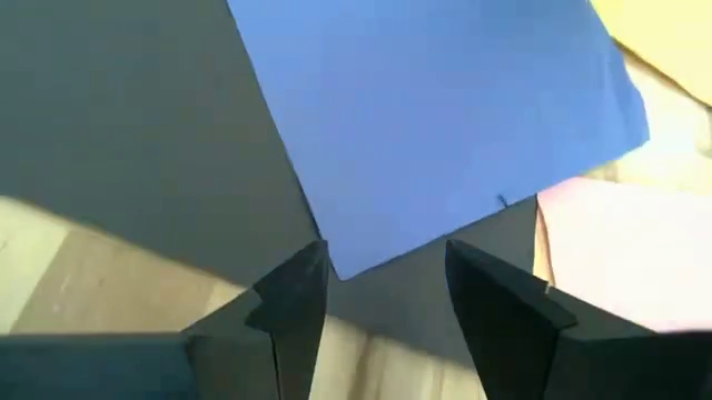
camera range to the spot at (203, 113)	5.0 inches
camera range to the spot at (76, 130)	4.3 inches
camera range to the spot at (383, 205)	5.6 inches
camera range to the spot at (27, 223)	3.9 inches
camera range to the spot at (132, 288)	4.1 inches
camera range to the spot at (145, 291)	4.2 inches
